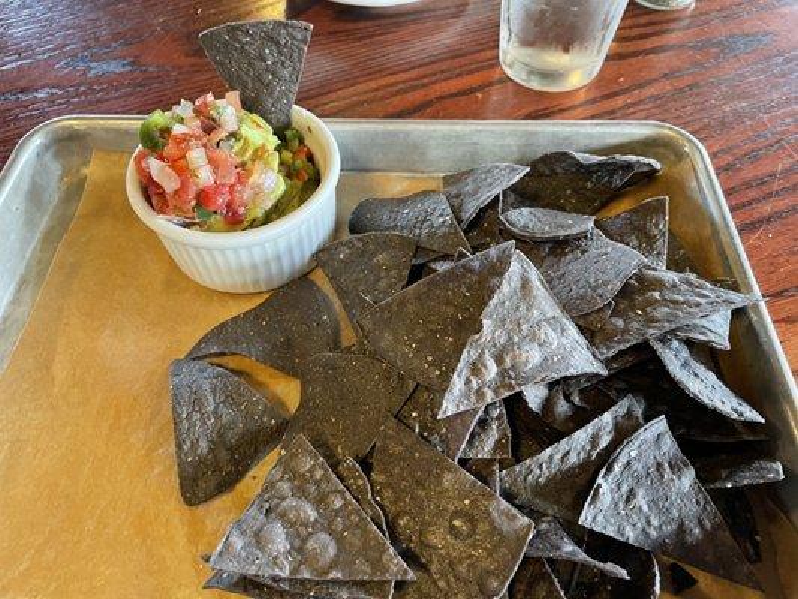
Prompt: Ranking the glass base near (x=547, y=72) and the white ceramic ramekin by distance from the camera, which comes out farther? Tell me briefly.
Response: The glass base is the more distant one.

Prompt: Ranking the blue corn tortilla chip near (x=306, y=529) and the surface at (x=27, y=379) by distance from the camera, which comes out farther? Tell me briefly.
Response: The surface at (x=27, y=379) is the more distant one.

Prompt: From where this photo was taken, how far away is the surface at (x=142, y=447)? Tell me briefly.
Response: Somewhere near 42.5 centimeters.

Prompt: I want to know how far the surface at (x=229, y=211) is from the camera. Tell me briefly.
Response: 42.7 centimeters, roughly.

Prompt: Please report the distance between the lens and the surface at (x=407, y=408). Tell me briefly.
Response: Maybe 40.0 centimeters.

